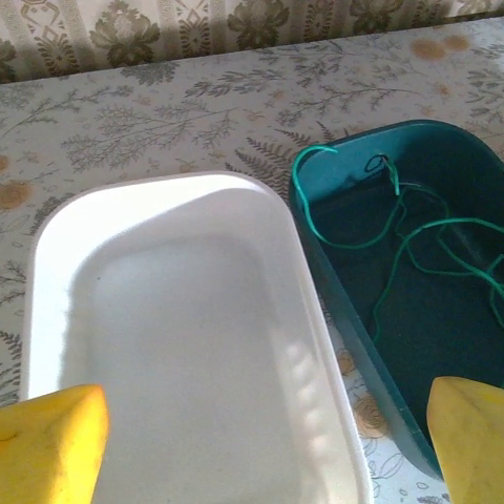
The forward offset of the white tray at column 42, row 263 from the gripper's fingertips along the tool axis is 0.147 m.
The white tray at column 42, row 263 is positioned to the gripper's left.
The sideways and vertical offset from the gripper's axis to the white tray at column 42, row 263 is 0.133 m to the left and 0.040 m down.
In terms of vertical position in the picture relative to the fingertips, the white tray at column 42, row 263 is further up.
